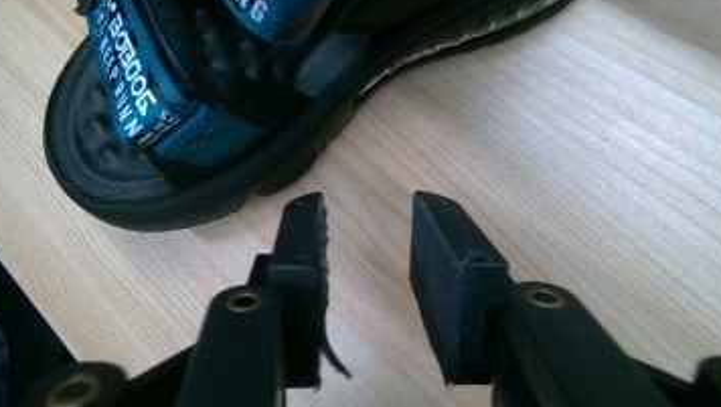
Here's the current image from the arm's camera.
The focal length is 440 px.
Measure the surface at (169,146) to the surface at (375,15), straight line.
5.9 cm
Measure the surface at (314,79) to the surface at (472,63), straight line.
5.5 cm
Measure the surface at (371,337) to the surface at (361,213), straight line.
4.0 cm
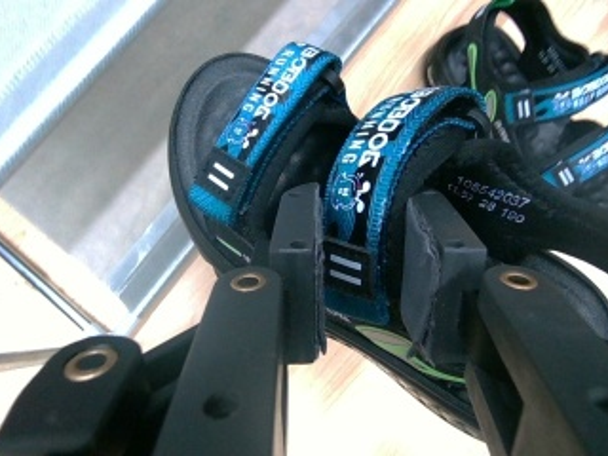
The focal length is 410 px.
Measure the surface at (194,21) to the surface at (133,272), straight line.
21.9 cm
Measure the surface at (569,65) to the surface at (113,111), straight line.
34.8 cm
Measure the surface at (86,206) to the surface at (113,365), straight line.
31.7 cm
